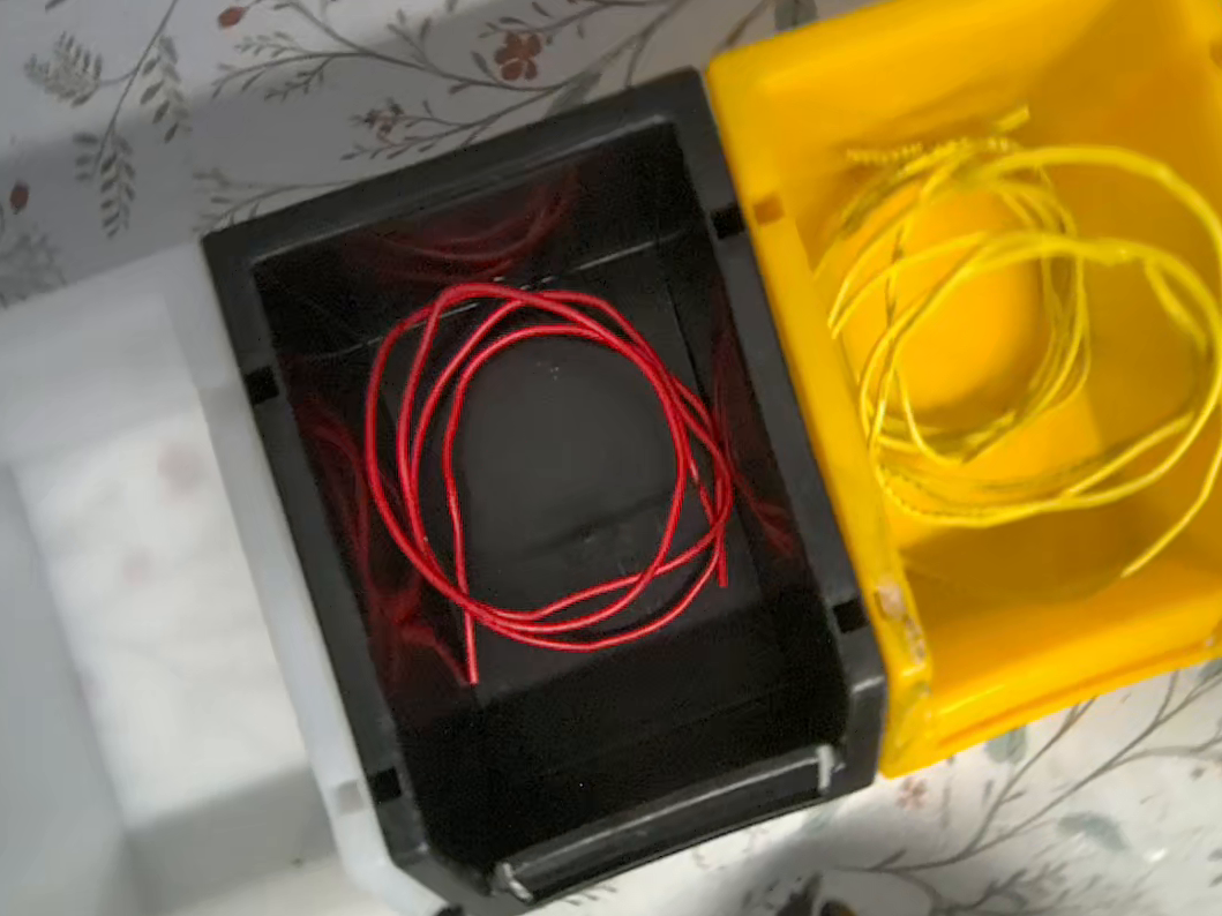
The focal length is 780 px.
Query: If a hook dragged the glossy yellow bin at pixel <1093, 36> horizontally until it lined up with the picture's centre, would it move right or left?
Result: Left
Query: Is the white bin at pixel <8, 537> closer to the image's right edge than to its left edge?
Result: No
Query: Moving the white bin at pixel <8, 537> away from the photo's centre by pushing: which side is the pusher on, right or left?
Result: Right
